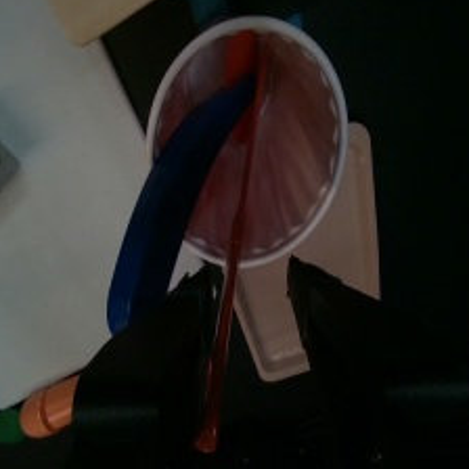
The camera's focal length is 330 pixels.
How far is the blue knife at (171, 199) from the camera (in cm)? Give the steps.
Real span ≈ 2.2 cm
Endpoints: (143, 186), (191, 208)
Apparent span = √((191 − 143)² + (208 − 186)²) = 53 px
Distance = focal length × real span / apparent span = 330 × 2.2 / 53 = 13.7 cm
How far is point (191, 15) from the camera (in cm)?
20.4
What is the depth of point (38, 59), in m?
0.20
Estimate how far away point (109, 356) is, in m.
0.08
